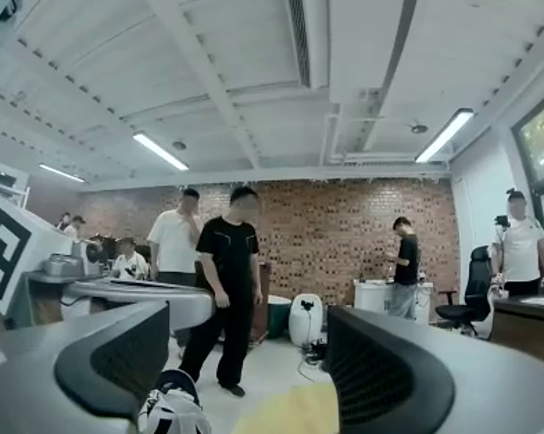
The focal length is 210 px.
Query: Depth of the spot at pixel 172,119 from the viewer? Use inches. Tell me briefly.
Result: Looking through the camera, the spot at pixel 172,119 is about 104.1 in away.
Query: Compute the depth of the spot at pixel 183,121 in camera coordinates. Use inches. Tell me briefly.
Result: The camera is separated from the spot at pixel 183,121 by 106.4 in.
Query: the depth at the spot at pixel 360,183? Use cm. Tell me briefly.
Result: The spot at pixel 360,183 sits 345.7 cm from the camera.
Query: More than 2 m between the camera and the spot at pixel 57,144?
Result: Yes.
